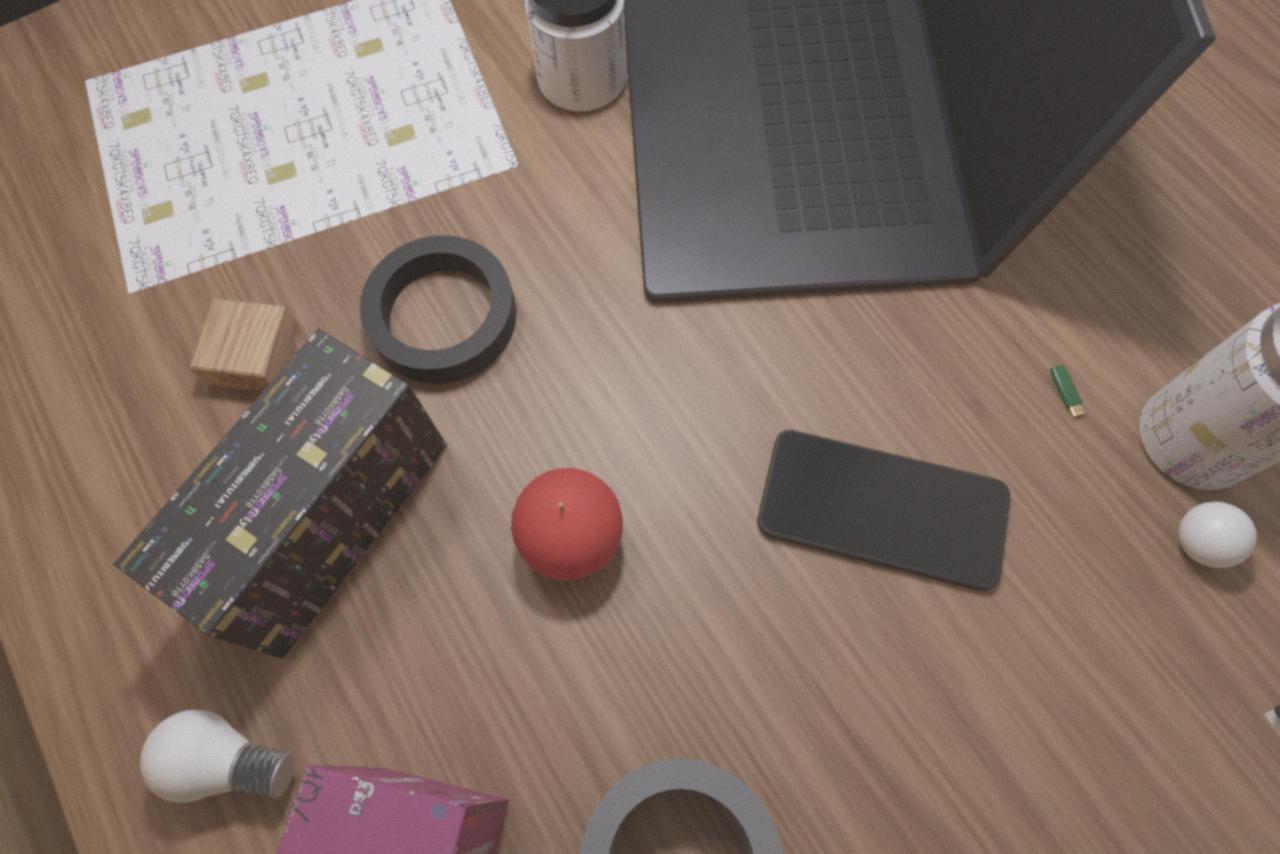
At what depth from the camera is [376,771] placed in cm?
47.4

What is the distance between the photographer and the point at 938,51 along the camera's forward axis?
0.676m

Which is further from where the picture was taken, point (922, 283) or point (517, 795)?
point (922, 283)

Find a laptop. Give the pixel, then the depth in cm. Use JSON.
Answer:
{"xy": [876, 132], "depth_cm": 66.7}

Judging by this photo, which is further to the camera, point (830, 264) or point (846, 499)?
point (830, 264)

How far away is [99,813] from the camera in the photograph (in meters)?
0.516

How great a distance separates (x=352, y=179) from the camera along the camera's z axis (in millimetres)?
676

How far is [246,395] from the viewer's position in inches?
24.09

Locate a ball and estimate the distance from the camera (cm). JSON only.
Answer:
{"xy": [1217, 534], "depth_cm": 52.8}

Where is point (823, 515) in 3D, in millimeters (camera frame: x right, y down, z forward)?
(117, 56, 565)

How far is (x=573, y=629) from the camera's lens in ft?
1.804

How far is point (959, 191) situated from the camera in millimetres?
648

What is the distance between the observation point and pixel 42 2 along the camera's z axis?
0.741 m

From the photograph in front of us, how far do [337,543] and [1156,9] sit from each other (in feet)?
1.738

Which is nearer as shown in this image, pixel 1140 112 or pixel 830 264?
pixel 1140 112

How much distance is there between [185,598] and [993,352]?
522 millimetres

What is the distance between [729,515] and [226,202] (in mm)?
443

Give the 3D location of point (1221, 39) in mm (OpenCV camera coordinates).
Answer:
(464, -309, 711)

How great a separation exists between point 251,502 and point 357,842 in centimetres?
18.6
